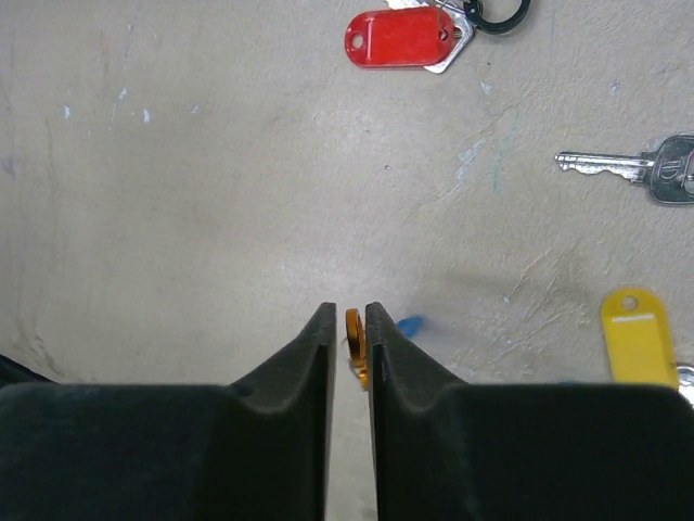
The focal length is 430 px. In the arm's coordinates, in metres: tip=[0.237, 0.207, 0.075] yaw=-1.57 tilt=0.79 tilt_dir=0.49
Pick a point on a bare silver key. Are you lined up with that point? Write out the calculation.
Bare silver key: pixel (618, 165)
Spot straight below the gripper: (408, 273)
Offset right in the picture ≈ 0.083 m
Offset up in the picture ≈ 0.050 m
Picture right, in the arm's axes = (cos(yaw), sin(yaw)) = (cos(-1.57), sin(-1.57)) = (0.001, -1.000)
Picture up, in the arm's axes = (-sin(yaw), cos(yaw)) = (1.000, 0.001)
Move = offset right × picture right + offset up × picture up = 0.083 × (0.001, -1.000) + 0.050 × (1.000, 0.001) = (0.050, -0.083) m
New position = tip + move = (0.237, 0.207) + (0.050, -0.083) = (0.287, 0.124) m
Distance to move = √(0.050² + (-0.083)²) = 0.097 m
Lined up (within 0.02 m)? 0.097 ≥ 0.02, so no
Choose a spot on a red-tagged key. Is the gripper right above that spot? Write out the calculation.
Red-tagged key: pixel (397, 38)
Spot straight below the gripper: (408, 273)
Offset right in the picture ≈ -0.004 m
Offset up in the picture ≈ 0.103 m
Picture right, in the arm's axes = (cos(yaw), sin(yaw)) = (cos(-1.57), sin(-1.57)) = (0.001, -1.000)
Picture up, in the arm's axes = (-sin(yaw), cos(yaw)) = (1.000, 0.001)
Move = offset right × picture right + offset up × picture up = -0.004 × (0.001, -1.000) + 0.103 × (1.000, 0.001) = (0.103, 0.004) m
New position = tip + move = (0.237, 0.207) + (0.103, 0.004) = (0.340, 0.211) m
Distance to move = √(0.103² + 0.004²) = 0.103 m
Lined up (within 0.02 m)? 0.103 ≥ 0.02, so no
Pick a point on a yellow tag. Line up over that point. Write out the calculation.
Yellow tag: pixel (639, 337)
Spot straight below the gripper: (408, 273)
Offset right in the picture ≈ 0.097 m
Offset up in the picture ≈ -0.017 m
Picture right, in the arm's axes = (cos(yaw), sin(yaw)) = (cos(-1.57), sin(-1.57)) = (0.001, -1.000)
Picture up, in the arm's axes = (-sin(yaw), cos(yaw)) = (1.000, 0.001)
Move = offset right × picture right + offset up × picture up = 0.097 × (0.001, -1.000) + (-0.017) × (1.000, 0.001) = (-0.017, -0.097) m
New position = tip + move = (0.237, 0.207) + (-0.017, -0.097) = (0.220, 0.110) m
Distance to move = √((-0.017)² + (-0.097)²) = 0.098 m
Lined up before moving (within 0.02 m)? 0.098 ≥ 0.02, so no
